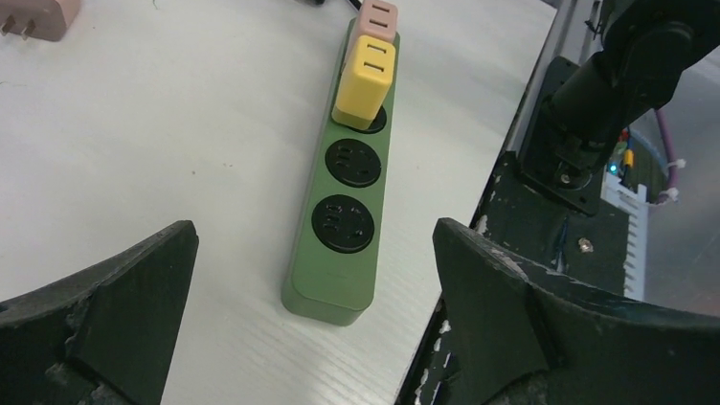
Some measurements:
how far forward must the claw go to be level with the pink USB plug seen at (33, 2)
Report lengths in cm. around 18.6 cm
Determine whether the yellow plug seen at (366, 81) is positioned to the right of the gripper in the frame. yes
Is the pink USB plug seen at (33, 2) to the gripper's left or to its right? left
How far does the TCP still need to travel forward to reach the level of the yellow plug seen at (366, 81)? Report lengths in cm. around 11.6 cm
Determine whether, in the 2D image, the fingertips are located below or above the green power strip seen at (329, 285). above
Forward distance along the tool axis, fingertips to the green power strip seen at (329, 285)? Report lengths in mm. around 12 mm
